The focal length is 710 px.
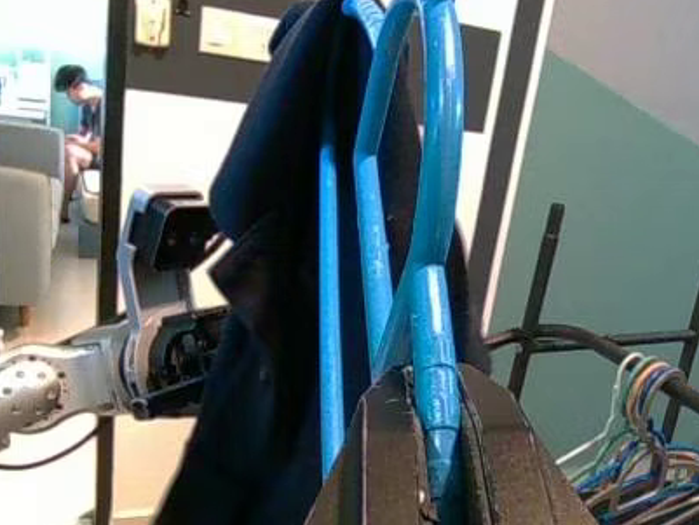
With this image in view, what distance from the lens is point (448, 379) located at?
8.9 centimetres

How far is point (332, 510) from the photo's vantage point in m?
0.074

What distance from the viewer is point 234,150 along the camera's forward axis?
0.236m

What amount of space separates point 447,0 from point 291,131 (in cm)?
11.6

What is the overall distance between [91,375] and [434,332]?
35.9 cm

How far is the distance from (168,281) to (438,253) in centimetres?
33.6

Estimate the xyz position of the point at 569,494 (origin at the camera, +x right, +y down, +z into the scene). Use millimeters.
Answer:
(23, 25, 74)

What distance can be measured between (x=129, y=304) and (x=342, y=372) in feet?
0.901

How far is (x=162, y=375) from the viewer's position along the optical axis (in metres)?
0.393

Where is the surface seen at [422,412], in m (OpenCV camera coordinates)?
(0.009, 0.018, 0.085)

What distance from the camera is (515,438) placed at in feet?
0.264

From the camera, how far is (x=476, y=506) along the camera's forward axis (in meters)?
0.073

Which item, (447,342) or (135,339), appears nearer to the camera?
(447,342)

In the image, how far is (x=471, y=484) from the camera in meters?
0.076

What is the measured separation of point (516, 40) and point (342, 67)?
3.590ft

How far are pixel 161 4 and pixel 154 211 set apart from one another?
73.2cm

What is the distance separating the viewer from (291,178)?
22.9 centimetres

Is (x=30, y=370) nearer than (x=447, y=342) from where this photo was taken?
No

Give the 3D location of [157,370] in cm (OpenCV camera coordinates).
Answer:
(-10.6, 6.0, 39.4)

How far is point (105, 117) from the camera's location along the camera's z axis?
1.094 metres
